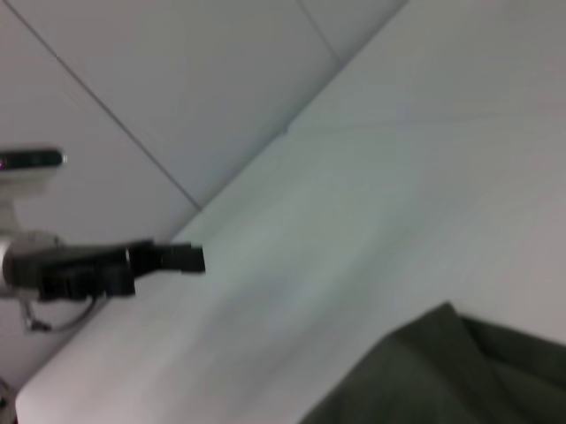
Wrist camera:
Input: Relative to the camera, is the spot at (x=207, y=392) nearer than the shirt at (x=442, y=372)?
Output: no
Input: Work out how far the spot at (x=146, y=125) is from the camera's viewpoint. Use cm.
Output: Estimated at 85.5 cm.
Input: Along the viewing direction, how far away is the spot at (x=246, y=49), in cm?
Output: It's roughly 91.4 cm from the lens.
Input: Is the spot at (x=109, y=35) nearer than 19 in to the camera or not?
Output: no
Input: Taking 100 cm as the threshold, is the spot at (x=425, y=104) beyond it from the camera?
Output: no
